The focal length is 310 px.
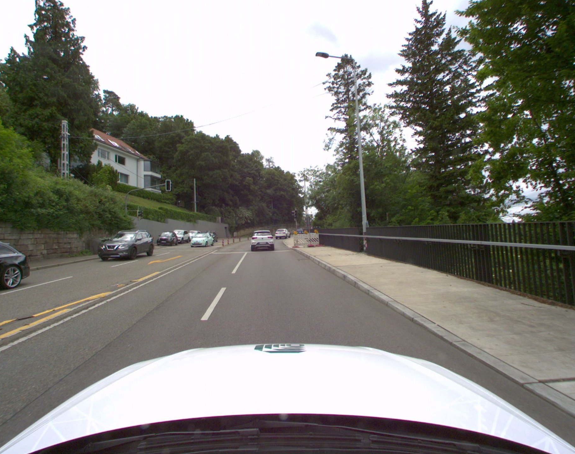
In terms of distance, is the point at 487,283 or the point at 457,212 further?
the point at 457,212

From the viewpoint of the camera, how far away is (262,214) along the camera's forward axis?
249 ft

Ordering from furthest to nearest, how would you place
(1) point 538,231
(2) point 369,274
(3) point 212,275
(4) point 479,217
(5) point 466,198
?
(5) point 466,198, (4) point 479,217, (3) point 212,275, (2) point 369,274, (1) point 538,231

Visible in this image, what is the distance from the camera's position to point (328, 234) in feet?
74.5

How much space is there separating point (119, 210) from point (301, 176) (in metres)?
27.0

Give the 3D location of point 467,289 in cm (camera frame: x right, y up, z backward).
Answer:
(378, -130, -662)

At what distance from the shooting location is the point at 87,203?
1924cm

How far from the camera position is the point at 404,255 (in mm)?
11136

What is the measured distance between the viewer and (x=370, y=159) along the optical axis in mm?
21575

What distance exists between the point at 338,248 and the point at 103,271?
1326 cm

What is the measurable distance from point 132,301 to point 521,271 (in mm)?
9198

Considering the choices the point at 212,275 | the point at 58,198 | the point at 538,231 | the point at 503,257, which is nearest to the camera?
the point at 538,231

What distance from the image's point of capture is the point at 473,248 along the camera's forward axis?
754 cm

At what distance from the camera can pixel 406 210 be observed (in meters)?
20.3

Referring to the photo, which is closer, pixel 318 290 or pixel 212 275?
pixel 318 290

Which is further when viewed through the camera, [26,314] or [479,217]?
[479,217]

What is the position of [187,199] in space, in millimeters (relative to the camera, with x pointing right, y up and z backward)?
(-21884, 5781, -65267)

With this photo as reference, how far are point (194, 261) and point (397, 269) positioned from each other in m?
10.7

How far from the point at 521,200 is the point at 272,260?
33.7ft

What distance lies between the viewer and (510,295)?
19.6ft

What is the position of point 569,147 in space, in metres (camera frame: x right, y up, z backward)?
(5.29, 1.48, -5.98)

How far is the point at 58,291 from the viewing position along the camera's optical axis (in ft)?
27.0

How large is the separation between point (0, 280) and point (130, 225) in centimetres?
1932
